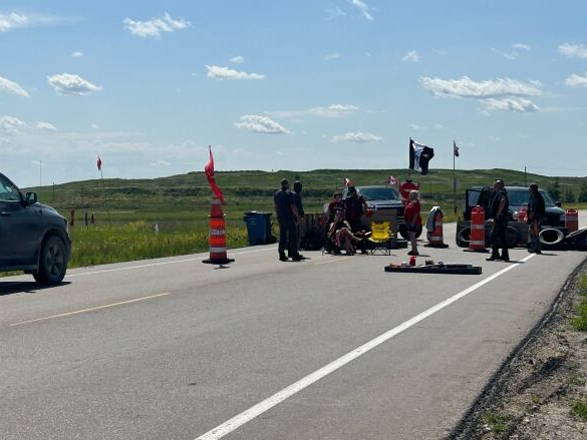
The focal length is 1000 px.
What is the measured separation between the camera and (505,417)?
735cm

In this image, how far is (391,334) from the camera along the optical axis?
11.2 meters

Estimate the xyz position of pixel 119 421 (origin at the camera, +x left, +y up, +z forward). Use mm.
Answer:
(1213, -1410, 6930)

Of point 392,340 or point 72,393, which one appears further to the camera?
point 392,340

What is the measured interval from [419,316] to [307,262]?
10.2 meters

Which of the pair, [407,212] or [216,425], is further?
[407,212]

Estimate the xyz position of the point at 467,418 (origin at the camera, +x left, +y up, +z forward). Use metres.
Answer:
(-1.26, -1.44, 7.27)

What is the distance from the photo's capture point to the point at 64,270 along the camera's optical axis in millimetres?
17693

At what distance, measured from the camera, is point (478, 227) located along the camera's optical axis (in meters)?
26.6

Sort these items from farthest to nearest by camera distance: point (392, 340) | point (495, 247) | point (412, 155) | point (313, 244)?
1. point (412, 155)
2. point (313, 244)
3. point (495, 247)
4. point (392, 340)

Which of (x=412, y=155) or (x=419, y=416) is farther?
(x=412, y=155)

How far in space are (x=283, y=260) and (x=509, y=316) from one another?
10.8 meters

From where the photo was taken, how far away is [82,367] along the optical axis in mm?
8961

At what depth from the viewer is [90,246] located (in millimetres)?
28823

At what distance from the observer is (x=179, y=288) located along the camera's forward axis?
16.3 metres

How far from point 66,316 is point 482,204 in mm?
19249

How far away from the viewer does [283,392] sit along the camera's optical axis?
796 centimetres

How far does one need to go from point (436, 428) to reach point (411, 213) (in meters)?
18.6

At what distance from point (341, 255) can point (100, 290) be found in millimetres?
10515

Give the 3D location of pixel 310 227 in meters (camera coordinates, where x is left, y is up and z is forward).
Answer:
(-0.48, -0.20, 28.27)

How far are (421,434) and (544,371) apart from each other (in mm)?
2863

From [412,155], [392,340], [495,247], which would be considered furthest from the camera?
[412,155]

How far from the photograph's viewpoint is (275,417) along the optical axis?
23.4ft
